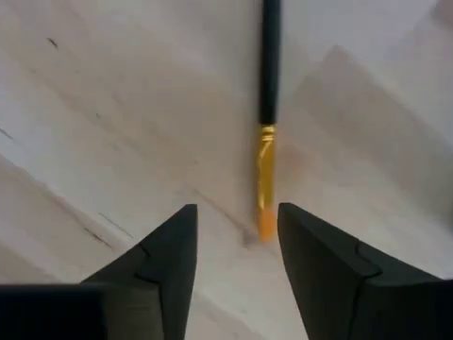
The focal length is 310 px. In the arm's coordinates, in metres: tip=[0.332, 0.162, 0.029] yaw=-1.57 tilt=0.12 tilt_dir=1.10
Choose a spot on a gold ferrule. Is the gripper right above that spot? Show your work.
Gold ferrule: at (268, 128)
Spot straight below the gripper: (246, 184)
Gap right in the image ≈ 0.009 m
Gap up in the image ≈ 0.027 m
Image right, in the arm's axes = (cos(yaw), sin(yaw)) = (cos(-1.57), sin(-1.57)) = (0.001, -1.000)
Image up, in the arm's axes = (-sin(yaw), cos(yaw)) = (1.000, 0.001)
Move = gap right · image right + gap up · image up = 0.009 · (0.001, -1.000) + 0.027 · (1.000, 0.001) = (0.027, -0.009) m
Target = tip + move = (0.332, 0.162) + (0.027, -0.009) = (0.359, 0.153) m
Length of the move = √(0.027² + (-0.009)²) = 0.028 m
Lined up (within 0.02 m)? 0.028 ≥ 0.02, so no
